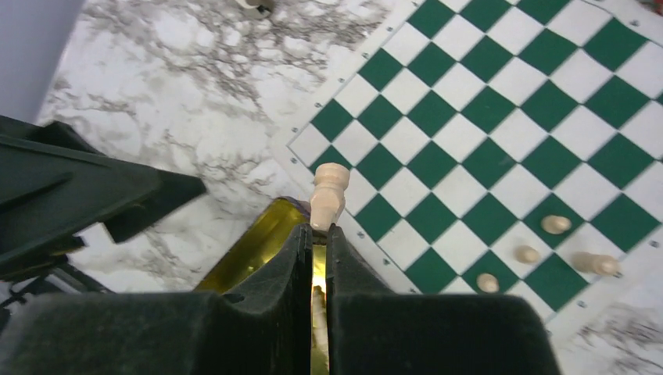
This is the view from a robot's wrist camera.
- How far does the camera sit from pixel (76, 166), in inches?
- About 6.0 in.
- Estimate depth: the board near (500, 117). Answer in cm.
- About 31.9 cm.
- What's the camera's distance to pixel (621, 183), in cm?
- About 28.5 cm.
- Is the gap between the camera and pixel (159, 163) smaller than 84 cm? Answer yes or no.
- Yes.
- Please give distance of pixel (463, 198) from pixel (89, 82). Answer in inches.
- About 21.2 in.
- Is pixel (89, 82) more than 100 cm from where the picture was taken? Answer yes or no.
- No.
